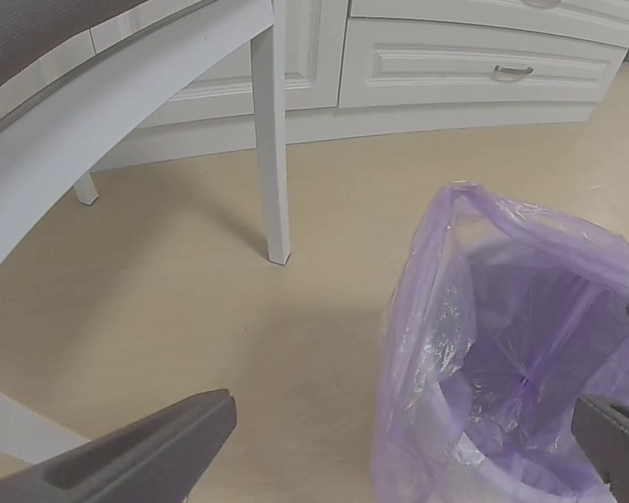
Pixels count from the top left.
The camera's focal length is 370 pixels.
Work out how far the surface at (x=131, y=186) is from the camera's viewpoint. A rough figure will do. ~67 cm
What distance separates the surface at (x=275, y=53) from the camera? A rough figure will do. ~32 cm
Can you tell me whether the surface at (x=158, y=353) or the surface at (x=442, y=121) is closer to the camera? the surface at (x=158, y=353)
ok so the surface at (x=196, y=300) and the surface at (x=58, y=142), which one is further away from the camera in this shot the surface at (x=196, y=300)
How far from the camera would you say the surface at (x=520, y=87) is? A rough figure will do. ~73 cm
